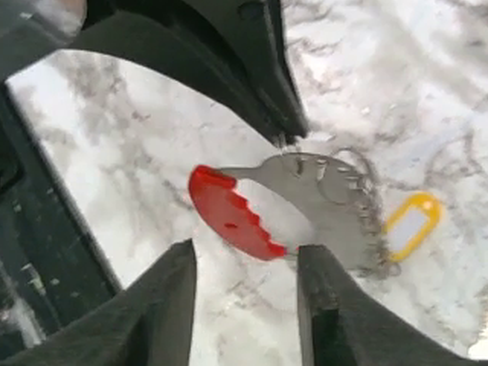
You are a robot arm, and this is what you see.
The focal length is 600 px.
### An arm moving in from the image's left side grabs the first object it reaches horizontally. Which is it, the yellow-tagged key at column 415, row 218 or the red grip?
the red grip

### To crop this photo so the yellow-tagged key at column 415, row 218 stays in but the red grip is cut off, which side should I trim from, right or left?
left

